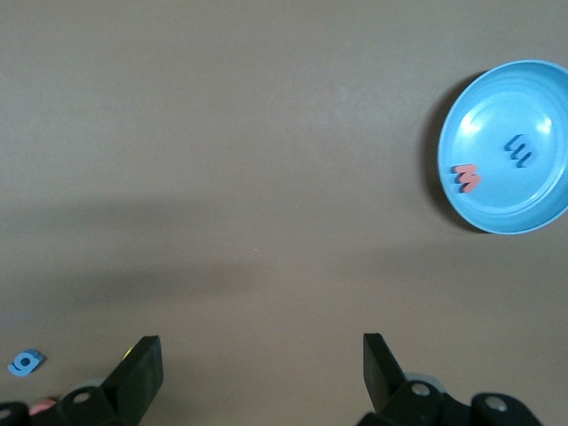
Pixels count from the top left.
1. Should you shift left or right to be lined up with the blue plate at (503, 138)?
Hmm, right.
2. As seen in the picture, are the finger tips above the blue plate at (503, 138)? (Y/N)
N.
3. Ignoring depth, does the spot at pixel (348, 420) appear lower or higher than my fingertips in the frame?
In the frame, the spot at pixel (348, 420) appears lower than the fingertips.
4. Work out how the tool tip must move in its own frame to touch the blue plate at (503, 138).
You'd move 27.3 centimeters to the right, 12.2 centimeters up and 25.6 centimeters forward.
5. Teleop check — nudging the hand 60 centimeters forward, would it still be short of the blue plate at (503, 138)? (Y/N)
N.
